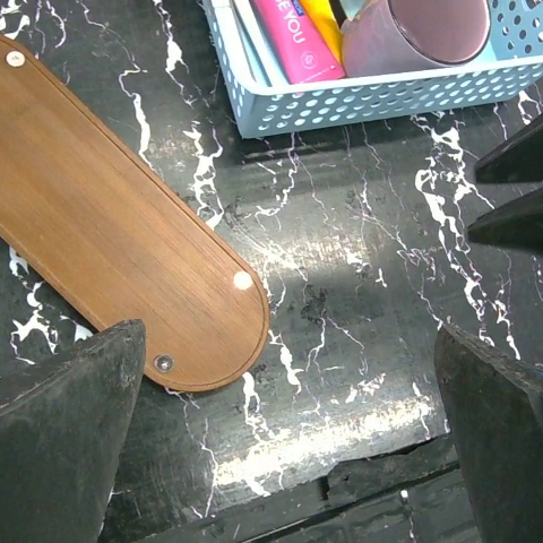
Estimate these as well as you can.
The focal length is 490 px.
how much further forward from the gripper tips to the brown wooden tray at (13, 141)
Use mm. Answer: 193 millimeters
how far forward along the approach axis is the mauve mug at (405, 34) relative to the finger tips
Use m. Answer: 0.263 meters
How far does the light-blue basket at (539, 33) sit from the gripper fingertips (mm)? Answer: 414 millimeters
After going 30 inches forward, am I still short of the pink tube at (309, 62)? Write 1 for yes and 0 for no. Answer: 0
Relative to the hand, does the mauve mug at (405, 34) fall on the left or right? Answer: right
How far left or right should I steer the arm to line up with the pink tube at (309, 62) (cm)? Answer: 1.4 centimeters right
